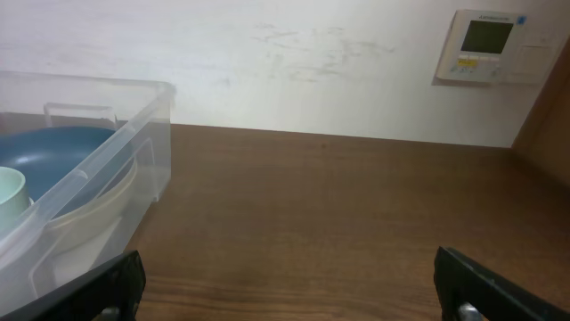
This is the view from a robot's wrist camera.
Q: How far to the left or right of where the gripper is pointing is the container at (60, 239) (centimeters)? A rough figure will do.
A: Left 14 cm
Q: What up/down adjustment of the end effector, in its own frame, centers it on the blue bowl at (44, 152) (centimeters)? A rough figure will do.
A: Down 8 cm
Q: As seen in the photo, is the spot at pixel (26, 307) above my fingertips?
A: No
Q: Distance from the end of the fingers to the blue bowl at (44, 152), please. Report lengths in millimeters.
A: 424 mm
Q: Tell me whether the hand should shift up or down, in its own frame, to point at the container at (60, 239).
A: Down
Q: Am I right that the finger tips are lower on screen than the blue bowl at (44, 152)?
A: Yes
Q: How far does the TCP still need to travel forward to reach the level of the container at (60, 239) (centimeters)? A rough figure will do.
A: 7 cm
